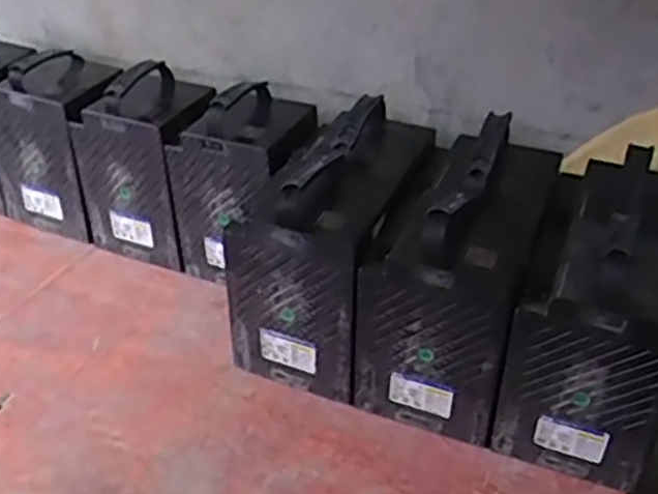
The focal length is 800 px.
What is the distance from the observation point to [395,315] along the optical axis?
0.92 m

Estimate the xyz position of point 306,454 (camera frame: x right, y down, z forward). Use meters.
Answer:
(-0.028, 0.256, 0.986)

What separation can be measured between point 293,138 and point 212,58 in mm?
235

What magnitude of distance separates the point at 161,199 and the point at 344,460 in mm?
482

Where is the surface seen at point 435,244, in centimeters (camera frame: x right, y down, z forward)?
(11.3, -0.2, 85.4)

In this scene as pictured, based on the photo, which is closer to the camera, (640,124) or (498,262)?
(498,262)

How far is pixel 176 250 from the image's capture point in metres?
1.25

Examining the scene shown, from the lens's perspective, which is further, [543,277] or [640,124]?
[640,124]

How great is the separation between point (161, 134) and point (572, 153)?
0.58 metres

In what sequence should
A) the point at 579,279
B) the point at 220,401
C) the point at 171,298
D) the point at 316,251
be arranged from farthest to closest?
the point at 171,298 > the point at 220,401 > the point at 316,251 > the point at 579,279

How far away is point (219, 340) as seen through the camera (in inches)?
44.27

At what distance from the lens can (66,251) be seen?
1.30m

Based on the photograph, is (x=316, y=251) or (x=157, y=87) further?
(x=157, y=87)

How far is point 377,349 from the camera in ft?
3.16

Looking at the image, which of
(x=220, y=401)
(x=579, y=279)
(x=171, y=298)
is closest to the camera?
(x=579, y=279)

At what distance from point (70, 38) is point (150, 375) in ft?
2.13

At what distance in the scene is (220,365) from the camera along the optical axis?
109.7cm

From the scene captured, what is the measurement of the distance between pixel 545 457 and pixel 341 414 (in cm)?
25.6

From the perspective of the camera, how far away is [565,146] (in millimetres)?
1146

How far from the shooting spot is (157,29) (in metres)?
1.31

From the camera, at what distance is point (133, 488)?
0.95 m

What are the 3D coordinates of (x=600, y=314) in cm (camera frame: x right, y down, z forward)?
(27.5, 6.8, 80.7)

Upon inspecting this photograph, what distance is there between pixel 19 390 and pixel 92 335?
0.424 ft
